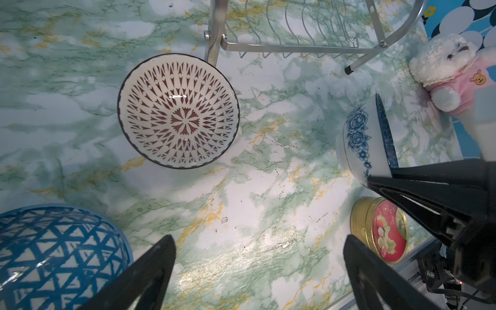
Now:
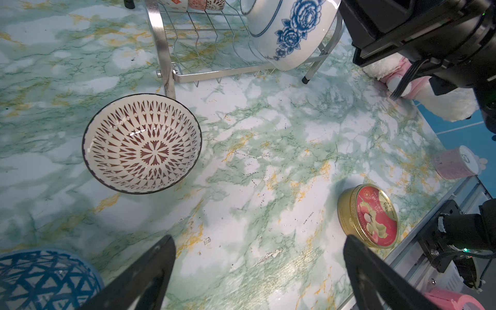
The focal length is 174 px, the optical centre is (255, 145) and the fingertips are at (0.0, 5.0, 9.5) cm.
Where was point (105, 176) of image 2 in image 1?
[138, 141]
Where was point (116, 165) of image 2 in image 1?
[147, 128]
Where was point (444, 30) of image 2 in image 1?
out of view
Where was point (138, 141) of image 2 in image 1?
[169, 105]
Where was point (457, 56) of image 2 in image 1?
out of view
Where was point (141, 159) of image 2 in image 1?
[171, 126]
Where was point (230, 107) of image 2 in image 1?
[266, 85]
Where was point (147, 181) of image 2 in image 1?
[176, 152]
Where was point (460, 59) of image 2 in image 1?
out of view
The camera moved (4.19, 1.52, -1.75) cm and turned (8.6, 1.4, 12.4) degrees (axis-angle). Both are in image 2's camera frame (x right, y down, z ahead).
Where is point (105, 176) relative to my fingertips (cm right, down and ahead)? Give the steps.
Same point in image 1: (138, 141)
Lens distortion: small
Corrected for the turn = (138, 141) rotated by (-8.6, -1.4, -12.4) degrees = (134, 194)
Parallax in x = 134 − 105 = 29 px
Pixels from centre = 134 − 255 = -121 px
Depth = (focal length × move right − pixels from centre × move ahead) ÷ parallax = (174 × 4.19 − (-121) × (-1.75)) ÷ 29 = (729.06 − 211.75) ÷ 29 = 517.31 ÷ 29 = 17.8 cm
Right of the camera ≈ -15.5 cm
Down from the camera ≈ 3.0 cm
From the fingertips = (right, down, depth) − fingertips = (-15.5, 3.0, 17.8) − (0.0, 5.0, 9.5) = (-15.5, -2.0, 8.3) cm
Would the fingertips close on that exact spot? no
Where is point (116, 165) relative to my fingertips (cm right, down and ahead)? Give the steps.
Same point in image 1: (147, 128)
Lens distortion: small
Corrected for the turn = (147, 128) rotated by (-8.6, -1.4, -12.4) degrees = (142, 179)
Parallax in x = 142 − 116 = 26 px
Pixels from centre = 142 − 255 = -113 px
Depth = (focal length × move right − pixels from centre × move ahead) ÷ parallax = (174 × 4.19 − (-113) × (-1.75)) ÷ 26 = (729.06 − 197.75) ÷ 26 = 531.31 ÷ 26 = 20.4 cm
Right of the camera ≈ -16.4 cm
Down from the camera ≈ 2.1 cm
From the fingertips = (right, down, depth) − fingertips = (-16.4, 2.1, 20.4) − (0.0, 5.0, 9.5) = (-16.4, -2.9, 10.9) cm
Would the fingertips close on that exact spot? no
